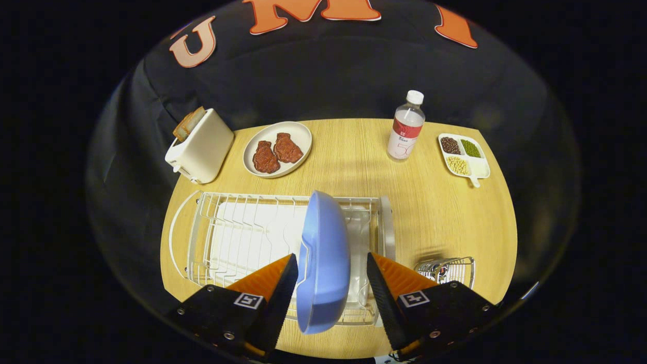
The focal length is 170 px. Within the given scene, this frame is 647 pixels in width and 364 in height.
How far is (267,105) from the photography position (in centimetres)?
52.3

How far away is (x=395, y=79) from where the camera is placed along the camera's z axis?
0.360 m

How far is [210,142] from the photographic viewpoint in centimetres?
38.8

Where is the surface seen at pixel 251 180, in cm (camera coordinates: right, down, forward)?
(-18.2, -0.6, 40.3)

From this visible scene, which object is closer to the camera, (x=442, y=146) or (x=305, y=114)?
(x=442, y=146)

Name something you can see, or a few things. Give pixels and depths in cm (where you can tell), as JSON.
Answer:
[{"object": "round wooden table", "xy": [440, 211], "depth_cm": 29.0}, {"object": "small wire basket", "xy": [450, 271]}, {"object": "smooth pale blue plate", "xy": [324, 260]}, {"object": "white wire dish rack", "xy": [238, 237]}]

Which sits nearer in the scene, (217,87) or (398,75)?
(398,75)

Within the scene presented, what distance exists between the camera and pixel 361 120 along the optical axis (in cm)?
47.3

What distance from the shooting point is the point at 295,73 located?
0.393 metres

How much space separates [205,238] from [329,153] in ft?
1.345

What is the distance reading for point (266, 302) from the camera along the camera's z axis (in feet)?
0.215

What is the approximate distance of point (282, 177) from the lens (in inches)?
15.52

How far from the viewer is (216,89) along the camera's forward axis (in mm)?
441

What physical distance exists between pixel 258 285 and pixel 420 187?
0.358 meters

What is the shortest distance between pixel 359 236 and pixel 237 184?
32.8 centimetres

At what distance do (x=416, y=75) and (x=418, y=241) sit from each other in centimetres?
48.4

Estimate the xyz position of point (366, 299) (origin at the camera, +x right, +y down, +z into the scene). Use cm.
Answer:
(7.3, 23.8, 22.2)

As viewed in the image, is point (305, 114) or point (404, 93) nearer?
point (404, 93)
